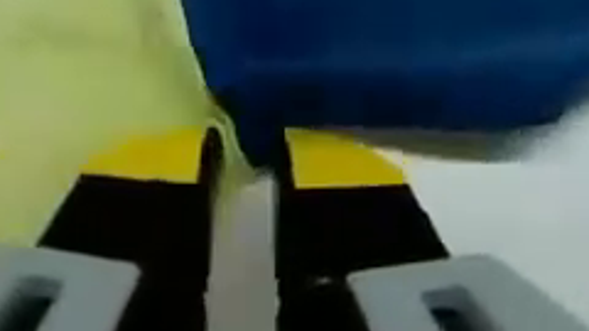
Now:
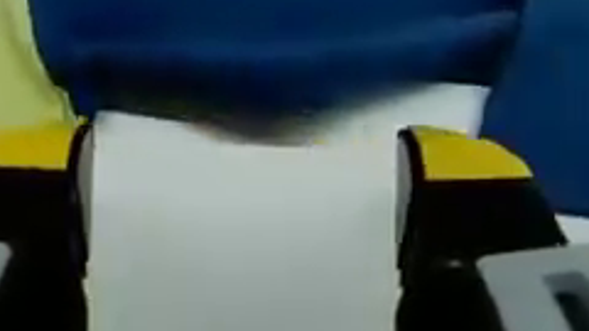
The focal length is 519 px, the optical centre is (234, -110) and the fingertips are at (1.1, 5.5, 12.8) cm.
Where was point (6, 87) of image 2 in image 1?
[139, 78]
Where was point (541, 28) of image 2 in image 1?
out of view
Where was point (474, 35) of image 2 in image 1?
out of view
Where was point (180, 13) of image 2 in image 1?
out of view
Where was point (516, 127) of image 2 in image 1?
out of view
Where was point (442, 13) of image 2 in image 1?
out of view
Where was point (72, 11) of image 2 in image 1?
out of view
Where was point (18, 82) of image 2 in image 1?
[152, 72]
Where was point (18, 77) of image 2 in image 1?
[152, 67]
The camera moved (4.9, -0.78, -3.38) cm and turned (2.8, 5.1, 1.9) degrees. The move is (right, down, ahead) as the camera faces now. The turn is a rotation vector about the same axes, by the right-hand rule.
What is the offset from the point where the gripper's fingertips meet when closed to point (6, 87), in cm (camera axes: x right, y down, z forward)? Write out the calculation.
Same point in image 1: (139, 78)
Lens distortion: too large to triangulate
Estimated depth ≈ 15.4 cm
Right of the camera ≈ -7.7 cm
Down from the camera ≈ 6.7 cm
Offset = (right, down, depth) − fingertips = (-7.7, 6.7, 15.4) − (1.1, 5.5, 12.8) = (-8.8, 1.2, 2.6) cm
Between the fingers? no
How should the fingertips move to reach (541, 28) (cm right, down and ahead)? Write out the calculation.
Same point in image 1: out of view, so can't triangulate
Estimated depth ≈ 15.1 cm
Right of the camera ≈ 10.5 cm
Down from the camera ≈ 4.7 cm
Offset = (right, down, depth) − fingertips = (10.5, 4.7, 15.1) − (1.1, 5.5, 12.8) = (9.4, -0.8, 2.3) cm
Between the fingers? no
